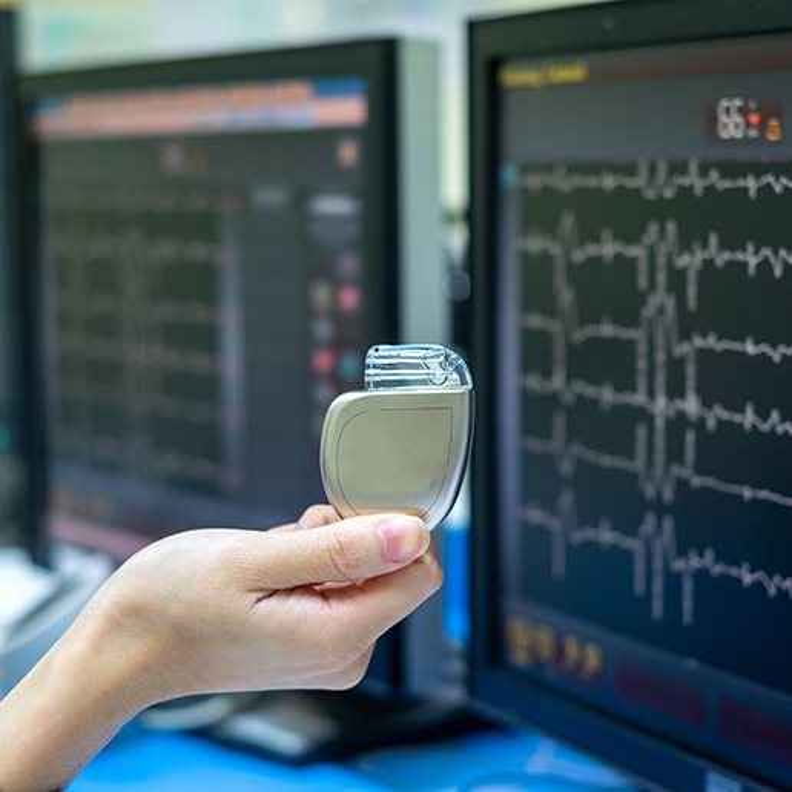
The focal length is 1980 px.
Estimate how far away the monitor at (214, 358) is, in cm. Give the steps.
Edge pixels: (227, 54), (291, 761)
Actual span ≈ 37.3 cm
Apparent span = √((291 − 227)² + (761 − 54)²) = 710 px
Depth = focal length × actual span / apparent span = 1980 × 37.3 / 710 = 104.0 cm
